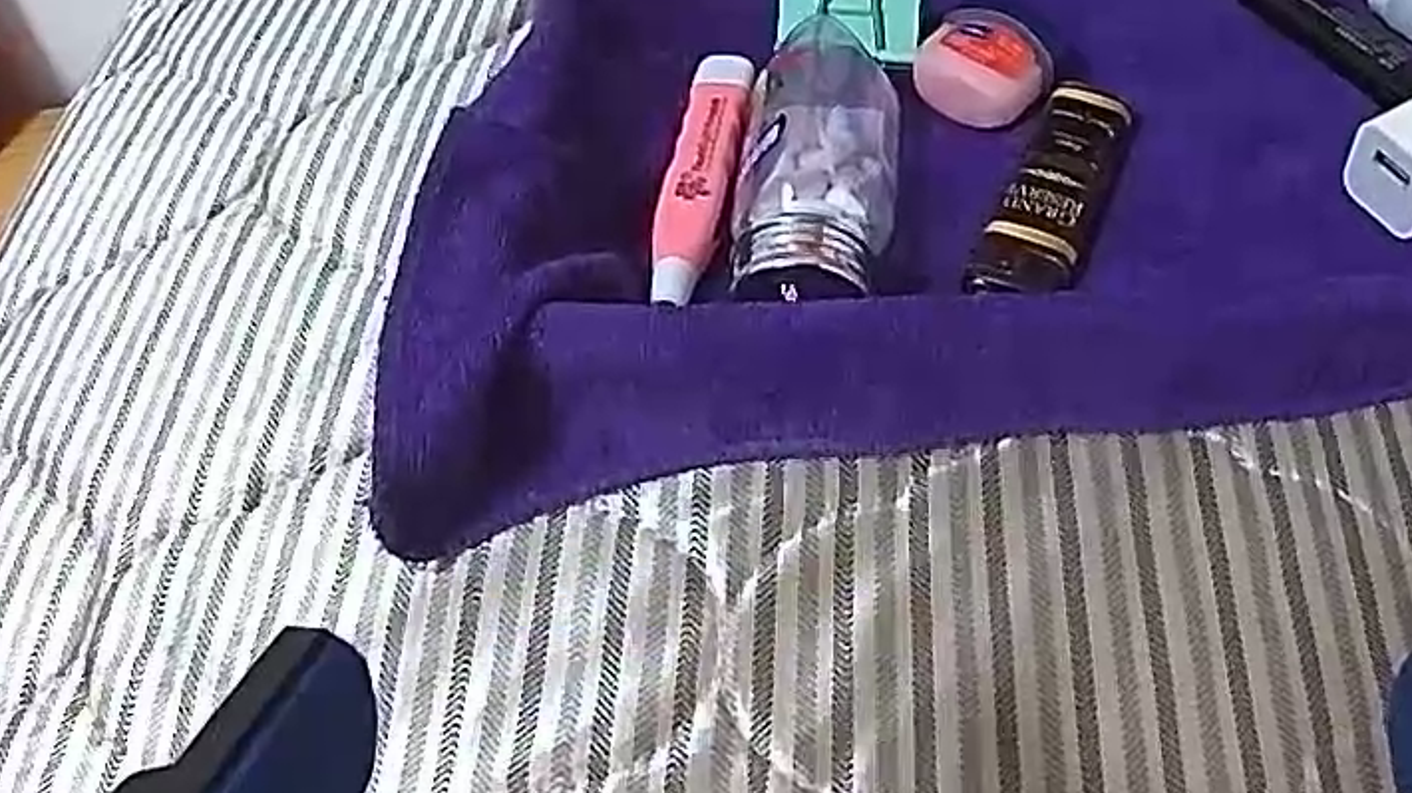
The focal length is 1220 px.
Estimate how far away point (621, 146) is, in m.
0.314
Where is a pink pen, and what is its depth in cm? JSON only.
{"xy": [705, 177], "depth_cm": 30.4}
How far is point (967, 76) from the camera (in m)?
0.322
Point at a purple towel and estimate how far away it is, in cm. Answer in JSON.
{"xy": [1102, 346], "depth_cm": 25.1}
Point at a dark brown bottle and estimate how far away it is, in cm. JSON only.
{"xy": [1057, 187], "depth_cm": 30.3}
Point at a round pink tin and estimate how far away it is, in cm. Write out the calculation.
Location: (983, 68)
Edges: (935, 30), (1026, 110)
Apparent size = √((1026 - 935)² + (110 - 30)²) = 121 px
True size ≈ 3.4 cm
Depth = focal length · true size / apparent size = 1220 · 3.4 / 121 = 34.3 cm
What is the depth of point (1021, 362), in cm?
25.3
